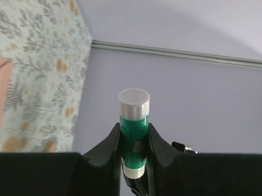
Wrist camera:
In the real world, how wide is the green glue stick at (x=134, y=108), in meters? About 0.017 meters
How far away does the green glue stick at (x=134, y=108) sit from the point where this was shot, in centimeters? About 10.6 centimeters
